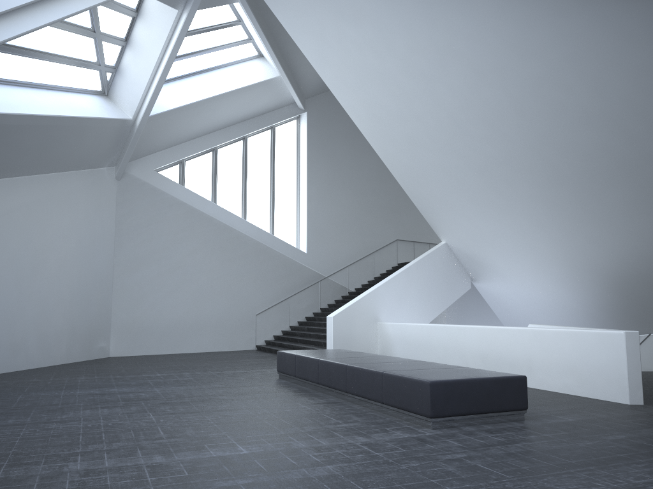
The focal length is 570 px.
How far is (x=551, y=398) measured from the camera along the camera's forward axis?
9.09 m

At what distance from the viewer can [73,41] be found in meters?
13.5

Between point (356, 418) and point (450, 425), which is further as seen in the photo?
point (356, 418)

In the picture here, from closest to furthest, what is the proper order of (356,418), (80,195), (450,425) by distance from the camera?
1. (450,425)
2. (356,418)
3. (80,195)

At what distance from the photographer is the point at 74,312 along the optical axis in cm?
1569

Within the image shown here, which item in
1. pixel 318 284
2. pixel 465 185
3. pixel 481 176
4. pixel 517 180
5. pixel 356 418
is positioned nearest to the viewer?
pixel 356 418

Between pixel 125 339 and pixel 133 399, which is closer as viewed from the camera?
pixel 133 399

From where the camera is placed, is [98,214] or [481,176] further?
[98,214]

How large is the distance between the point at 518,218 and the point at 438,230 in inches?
196

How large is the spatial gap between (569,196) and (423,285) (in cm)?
706

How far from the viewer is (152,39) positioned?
14842 millimetres

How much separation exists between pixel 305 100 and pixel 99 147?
9.62 metres

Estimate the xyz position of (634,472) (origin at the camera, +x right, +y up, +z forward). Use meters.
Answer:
(2.68, -1.98, 4.92)

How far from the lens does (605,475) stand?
15.8ft

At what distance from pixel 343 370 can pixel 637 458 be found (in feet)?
14.6

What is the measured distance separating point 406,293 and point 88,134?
32.8ft

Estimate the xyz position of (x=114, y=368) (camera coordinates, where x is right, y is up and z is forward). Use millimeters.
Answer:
(-5237, -3063, 13966)

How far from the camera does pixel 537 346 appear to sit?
33.6 ft

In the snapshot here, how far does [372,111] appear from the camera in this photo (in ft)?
48.4

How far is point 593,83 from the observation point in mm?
8436

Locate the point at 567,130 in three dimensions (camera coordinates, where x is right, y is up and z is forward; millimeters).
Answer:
(4148, 1972, 9745)

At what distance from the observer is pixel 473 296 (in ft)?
84.6

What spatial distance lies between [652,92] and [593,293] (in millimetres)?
7560
